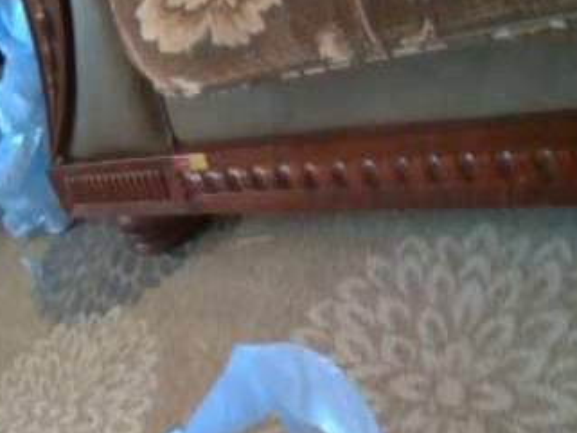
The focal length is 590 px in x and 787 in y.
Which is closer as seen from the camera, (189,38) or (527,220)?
(189,38)

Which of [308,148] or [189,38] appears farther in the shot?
[308,148]

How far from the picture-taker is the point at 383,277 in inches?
31.58

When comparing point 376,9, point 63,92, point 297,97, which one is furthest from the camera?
point 63,92

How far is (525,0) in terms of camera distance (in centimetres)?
50.9

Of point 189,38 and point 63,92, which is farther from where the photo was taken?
point 63,92

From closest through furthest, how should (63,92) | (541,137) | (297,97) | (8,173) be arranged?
(541,137), (297,97), (63,92), (8,173)

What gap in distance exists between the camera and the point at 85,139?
0.908m

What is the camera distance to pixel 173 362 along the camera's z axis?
2.689 ft

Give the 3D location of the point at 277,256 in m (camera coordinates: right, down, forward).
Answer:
(-0.017, 0.046, 0.904)

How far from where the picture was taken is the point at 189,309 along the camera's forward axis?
887mm

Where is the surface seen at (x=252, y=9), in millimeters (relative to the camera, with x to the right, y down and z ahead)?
(-37, -154, 609)

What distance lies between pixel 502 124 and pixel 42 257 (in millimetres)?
865

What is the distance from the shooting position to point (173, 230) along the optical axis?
0.998 metres

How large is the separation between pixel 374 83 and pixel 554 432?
1.122 ft

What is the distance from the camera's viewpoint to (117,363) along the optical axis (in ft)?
2.806

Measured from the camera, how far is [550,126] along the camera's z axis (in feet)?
2.095

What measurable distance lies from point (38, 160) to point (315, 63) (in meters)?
0.703

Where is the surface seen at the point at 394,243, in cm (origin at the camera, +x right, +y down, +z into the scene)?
(14.9, 3.0, 83.9)

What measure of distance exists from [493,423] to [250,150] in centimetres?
39.9

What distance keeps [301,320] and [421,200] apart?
20.1cm

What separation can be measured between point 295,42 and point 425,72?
0.511 feet

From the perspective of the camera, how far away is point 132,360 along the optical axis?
85.0 centimetres
